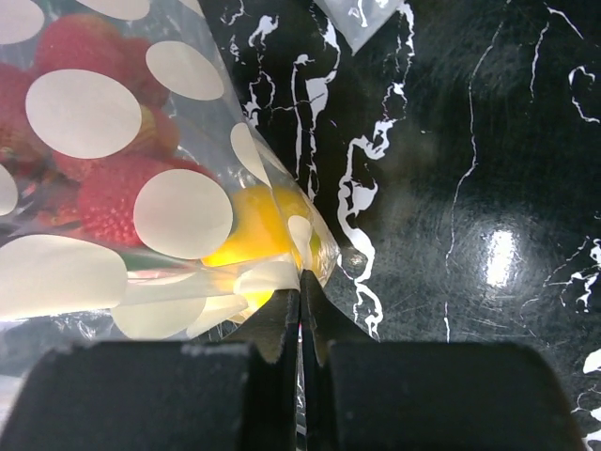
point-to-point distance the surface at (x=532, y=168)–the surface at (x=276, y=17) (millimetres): 151
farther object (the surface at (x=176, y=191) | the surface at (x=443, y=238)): surface at (x=443, y=238)
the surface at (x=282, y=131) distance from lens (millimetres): 222
